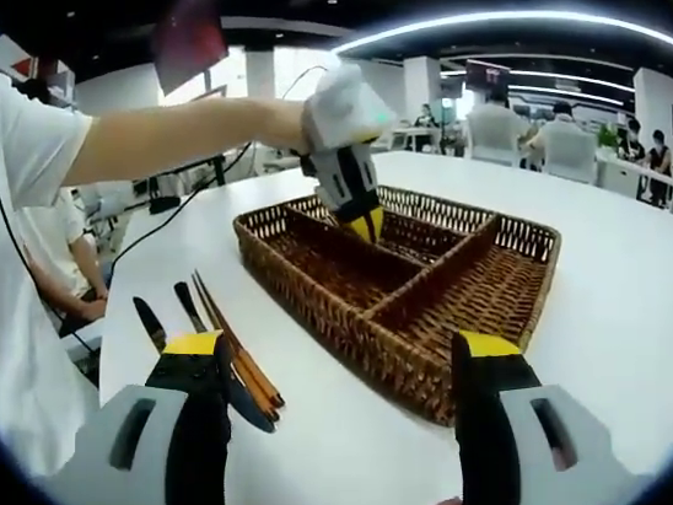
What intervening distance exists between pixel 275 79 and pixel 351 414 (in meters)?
4.911

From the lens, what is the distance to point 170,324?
0.725 ft

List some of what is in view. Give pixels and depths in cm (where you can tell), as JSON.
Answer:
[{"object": "white table", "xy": [617, 283]}, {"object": "basket", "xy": [420, 307], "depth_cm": 21.0}]

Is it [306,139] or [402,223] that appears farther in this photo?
[402,223]

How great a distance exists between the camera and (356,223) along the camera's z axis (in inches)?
11.36

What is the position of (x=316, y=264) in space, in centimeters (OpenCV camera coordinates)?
(-2.3, 1.4, 30.4)

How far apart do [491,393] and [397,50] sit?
608.9 centimetres

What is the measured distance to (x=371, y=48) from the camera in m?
4.181

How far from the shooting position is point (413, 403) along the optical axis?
0.476 feet

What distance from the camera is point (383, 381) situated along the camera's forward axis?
160 mm

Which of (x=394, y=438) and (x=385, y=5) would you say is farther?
(x=385, y=5)

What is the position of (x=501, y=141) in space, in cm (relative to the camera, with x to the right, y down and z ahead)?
(134.6, -85.9, 166.4)

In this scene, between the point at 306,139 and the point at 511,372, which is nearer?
the point at 511,372

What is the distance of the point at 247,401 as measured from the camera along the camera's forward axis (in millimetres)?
153

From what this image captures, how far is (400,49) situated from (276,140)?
5.837 metres

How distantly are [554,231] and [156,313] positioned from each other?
0.463 meters

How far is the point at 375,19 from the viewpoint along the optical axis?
2.934 m

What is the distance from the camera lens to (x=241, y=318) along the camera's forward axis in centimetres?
23.5
